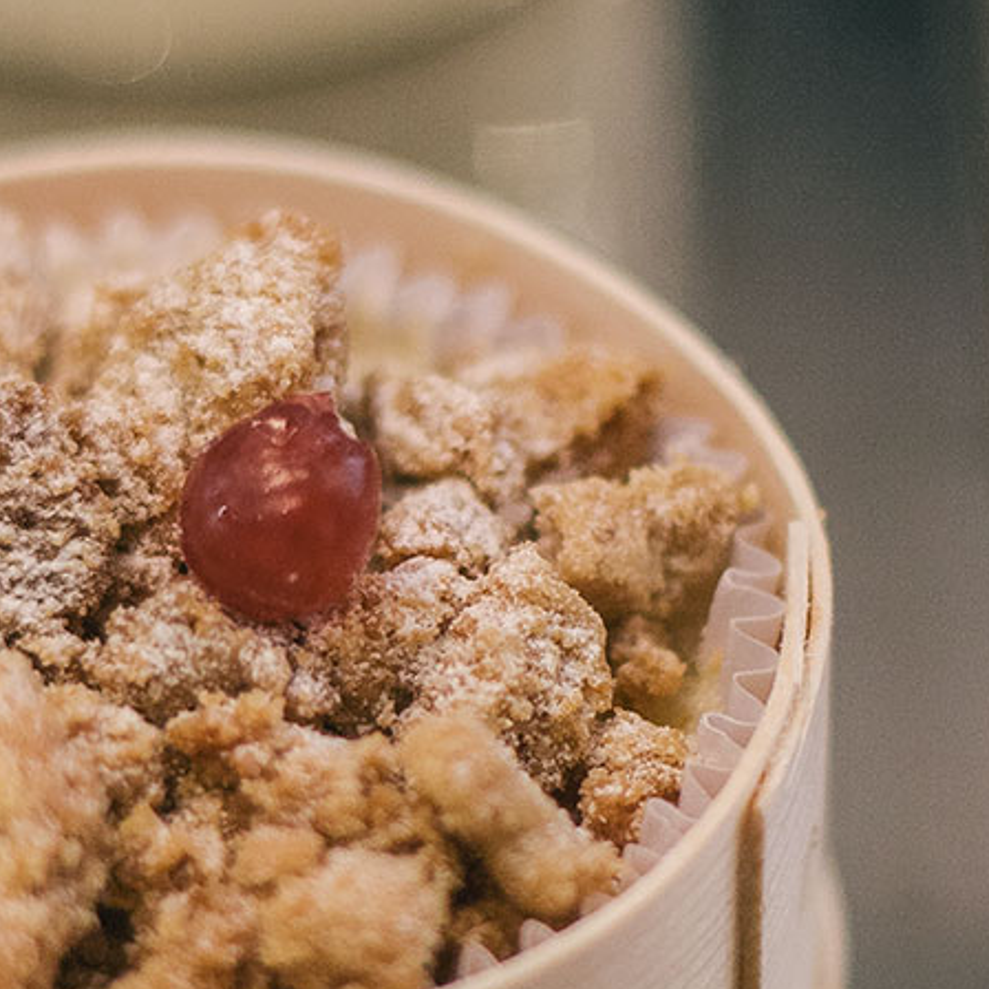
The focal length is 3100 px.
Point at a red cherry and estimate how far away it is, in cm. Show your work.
Location: (281, 511)
Opposite edges: (248, 617), (321, 394)
Size in the image = sqrt((321 - 248)^2 + (617 - 394)^2) = 235 px
Actual size: about 1.8 cm
Distance from the camera = focal length * actual size / size in the image = 3100 * 1.8 / 235 = 23.7 cm
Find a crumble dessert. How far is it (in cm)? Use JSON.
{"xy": [124, 698], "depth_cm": 23.4}
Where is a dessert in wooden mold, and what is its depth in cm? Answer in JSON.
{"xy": [193, 855], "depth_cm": 22.8}
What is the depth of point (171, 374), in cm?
24.9
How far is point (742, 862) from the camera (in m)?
0.23
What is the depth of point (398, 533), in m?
0.24
